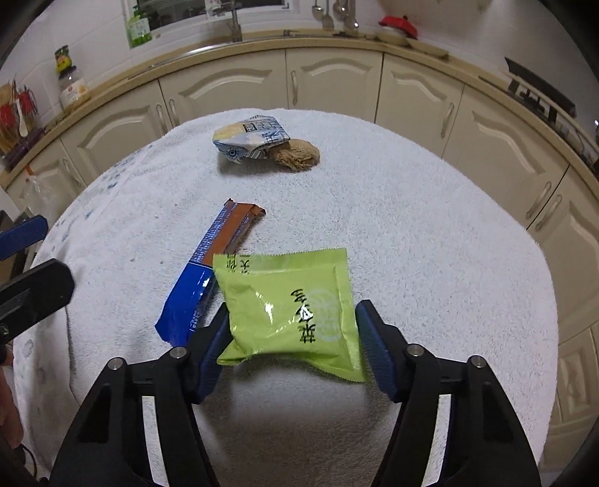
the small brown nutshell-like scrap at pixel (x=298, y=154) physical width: 0.038 m
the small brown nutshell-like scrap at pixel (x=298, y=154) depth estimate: 0.188 m
